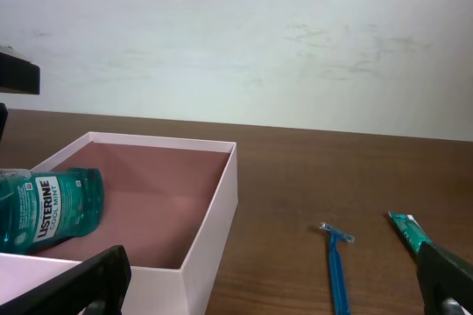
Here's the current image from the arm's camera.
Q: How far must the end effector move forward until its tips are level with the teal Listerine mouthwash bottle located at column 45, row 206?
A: I'd say 14.9 cm.
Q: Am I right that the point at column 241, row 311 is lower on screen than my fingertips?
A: Yes.
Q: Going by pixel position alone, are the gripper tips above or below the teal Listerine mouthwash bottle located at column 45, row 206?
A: The gripper tips appear below the teal Listerine mouthwash bottle located at column 45, row 206 in the picture.
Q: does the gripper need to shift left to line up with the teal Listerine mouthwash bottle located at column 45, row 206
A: yes
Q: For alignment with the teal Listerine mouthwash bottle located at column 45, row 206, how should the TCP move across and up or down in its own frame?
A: Shift 21.0 cm to the left and 8.2 cm down.
